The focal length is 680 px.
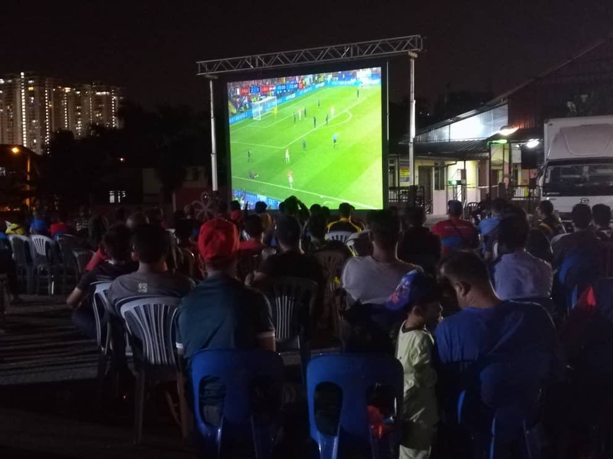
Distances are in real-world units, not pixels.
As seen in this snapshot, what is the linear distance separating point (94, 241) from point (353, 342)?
4.97 metres

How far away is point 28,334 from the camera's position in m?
7.46

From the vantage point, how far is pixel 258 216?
6969 mm

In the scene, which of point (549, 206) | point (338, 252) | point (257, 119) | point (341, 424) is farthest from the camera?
point (257, 119)

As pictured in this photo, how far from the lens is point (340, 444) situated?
9.79ft

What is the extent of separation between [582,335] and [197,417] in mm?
2096

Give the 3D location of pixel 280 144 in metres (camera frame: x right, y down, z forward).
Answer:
(-0.64, -2.11, 16.80)

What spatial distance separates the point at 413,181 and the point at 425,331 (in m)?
11.9

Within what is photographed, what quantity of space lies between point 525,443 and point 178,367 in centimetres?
208

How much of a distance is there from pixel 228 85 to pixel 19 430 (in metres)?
14.0

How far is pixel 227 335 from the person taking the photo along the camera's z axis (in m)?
3.34

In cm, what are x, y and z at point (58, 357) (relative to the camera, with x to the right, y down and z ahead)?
(-237, 122, 645)

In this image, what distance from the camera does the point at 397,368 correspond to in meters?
2.88

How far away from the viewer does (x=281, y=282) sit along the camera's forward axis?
4996 mm

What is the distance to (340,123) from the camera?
1590 centimetres

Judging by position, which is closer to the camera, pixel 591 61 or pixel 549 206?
pixel 549 206

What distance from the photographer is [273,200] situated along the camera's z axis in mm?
17156

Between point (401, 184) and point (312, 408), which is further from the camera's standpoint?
point (401, 184)

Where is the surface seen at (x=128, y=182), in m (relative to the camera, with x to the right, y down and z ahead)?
(-10.31, -2.73, 39.12)

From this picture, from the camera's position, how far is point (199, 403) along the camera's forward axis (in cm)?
318

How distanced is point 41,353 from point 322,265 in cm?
316

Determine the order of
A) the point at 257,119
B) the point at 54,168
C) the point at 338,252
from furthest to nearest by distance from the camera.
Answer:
1. the point at 54,168
2. the point at 257,119
3. the point at 338,252

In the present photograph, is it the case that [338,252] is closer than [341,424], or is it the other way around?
[341,424]
